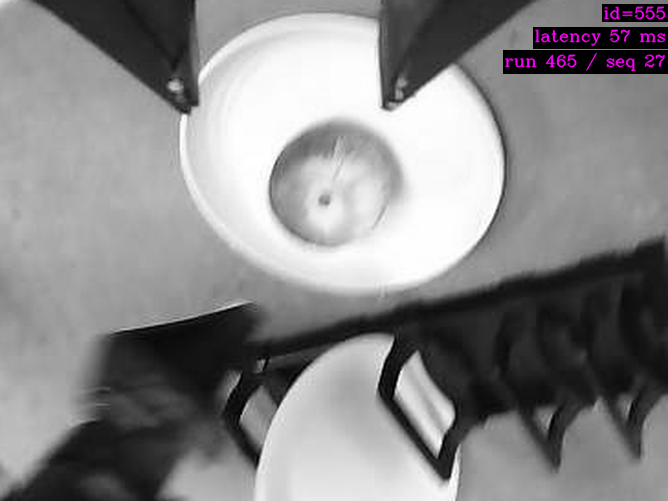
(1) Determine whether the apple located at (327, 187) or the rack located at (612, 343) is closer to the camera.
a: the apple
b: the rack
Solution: a
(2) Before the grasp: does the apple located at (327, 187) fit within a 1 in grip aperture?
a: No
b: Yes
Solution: a
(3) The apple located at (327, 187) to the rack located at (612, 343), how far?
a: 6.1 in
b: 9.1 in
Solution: b
